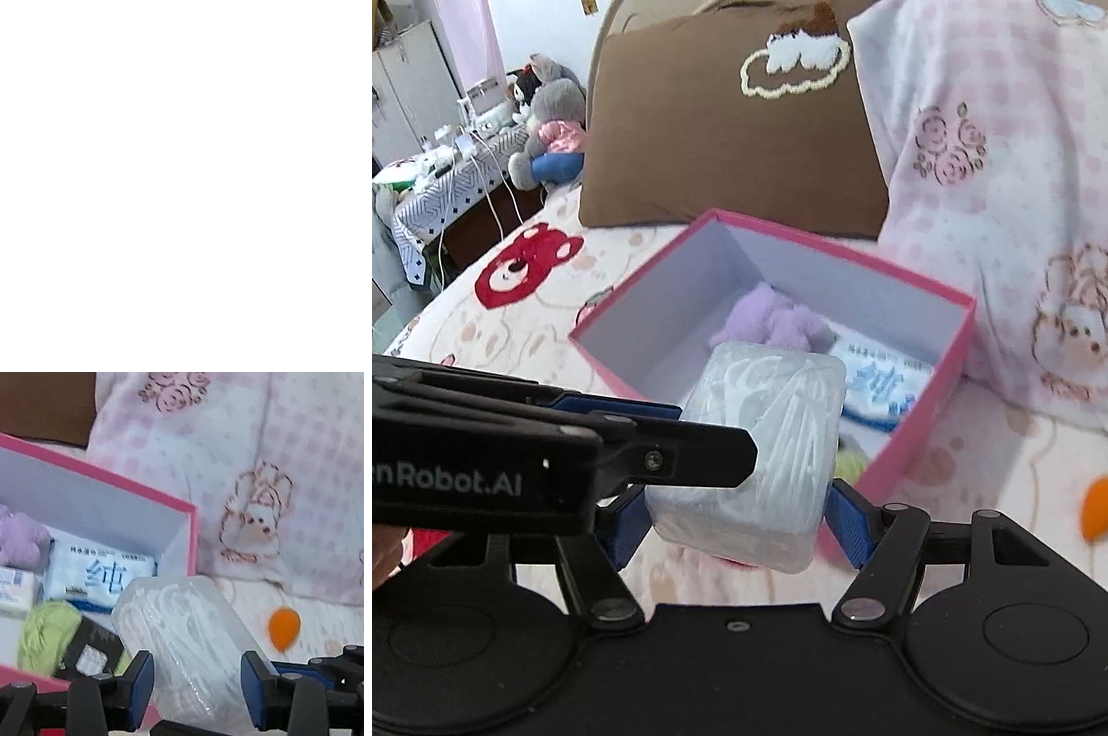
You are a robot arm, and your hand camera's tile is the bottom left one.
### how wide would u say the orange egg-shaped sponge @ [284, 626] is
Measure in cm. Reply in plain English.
Maybe 4.3 cm.

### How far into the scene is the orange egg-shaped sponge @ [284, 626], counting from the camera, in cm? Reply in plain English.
Estimated at 40.3 cm.

